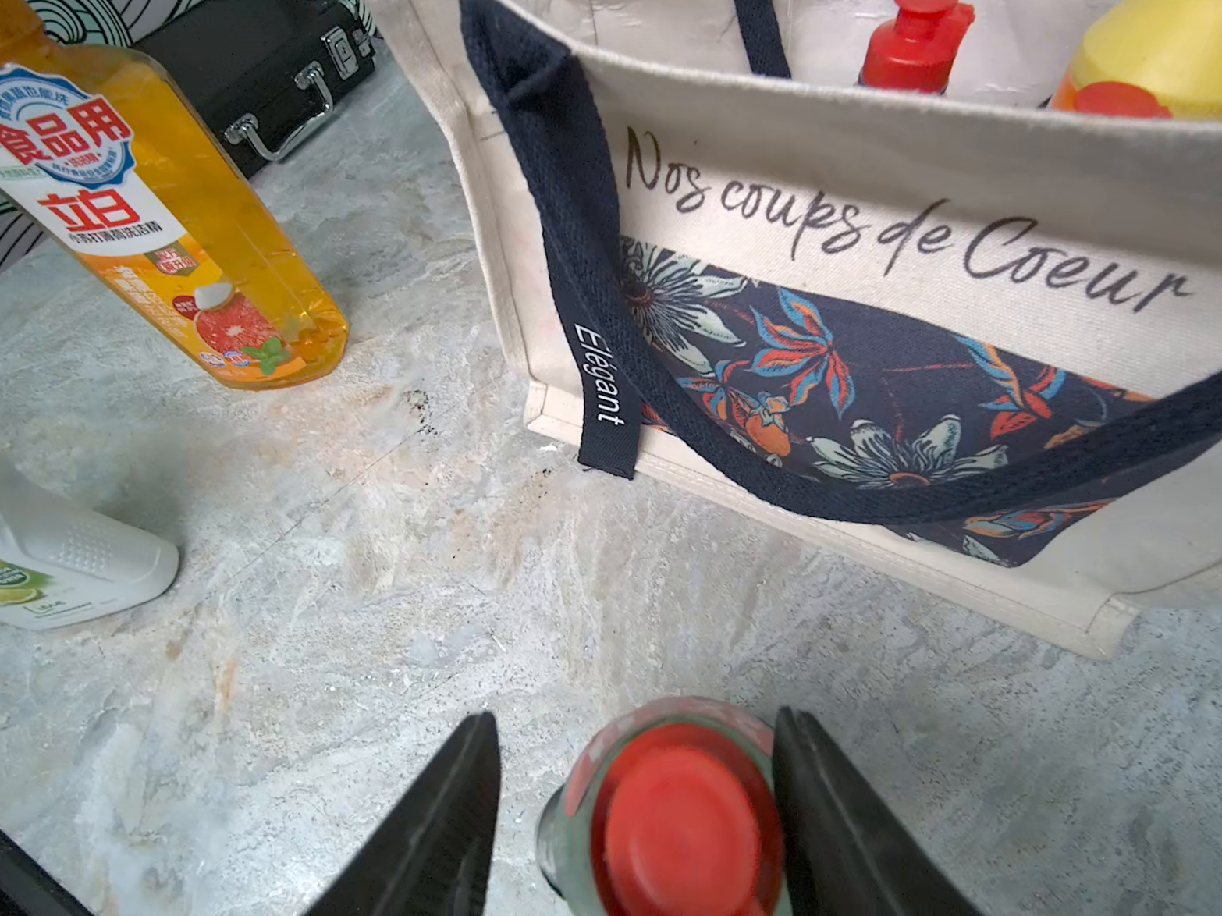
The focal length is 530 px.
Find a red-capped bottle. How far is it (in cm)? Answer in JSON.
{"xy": [916, 43], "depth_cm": 18.5}
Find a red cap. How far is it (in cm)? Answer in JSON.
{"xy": [1113, 98], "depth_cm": 16.6}
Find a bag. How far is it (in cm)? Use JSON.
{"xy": [978, 339], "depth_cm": 17.1}
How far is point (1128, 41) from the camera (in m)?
0.166
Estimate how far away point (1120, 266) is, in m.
0.138
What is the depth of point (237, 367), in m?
0.369
